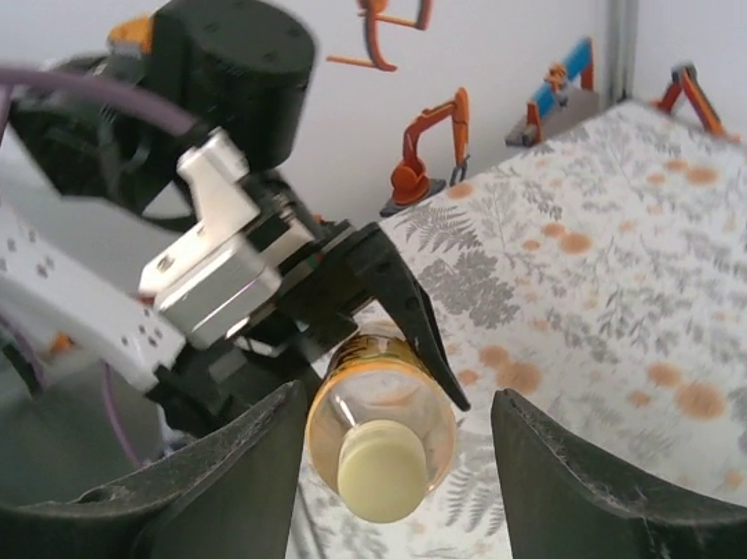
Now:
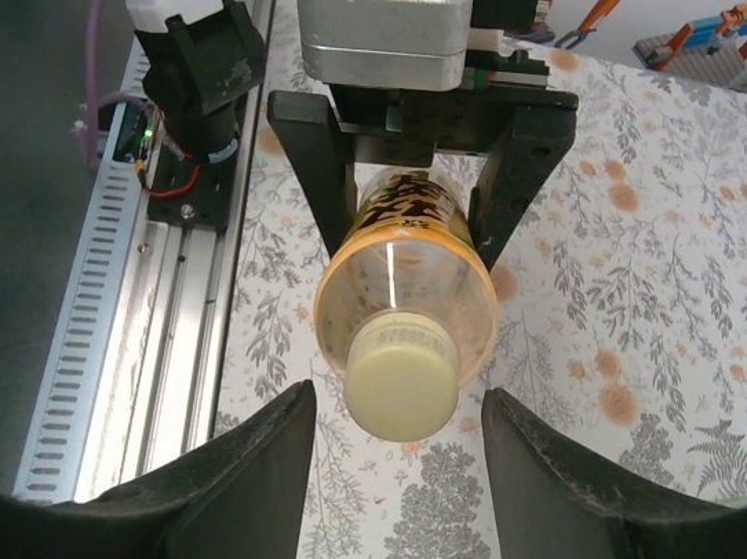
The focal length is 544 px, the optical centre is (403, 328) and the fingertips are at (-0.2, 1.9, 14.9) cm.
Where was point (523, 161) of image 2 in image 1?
[380, 280]
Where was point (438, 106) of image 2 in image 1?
[307, 294]
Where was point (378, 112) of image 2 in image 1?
[291, 324]
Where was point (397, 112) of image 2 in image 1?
[295, 316]
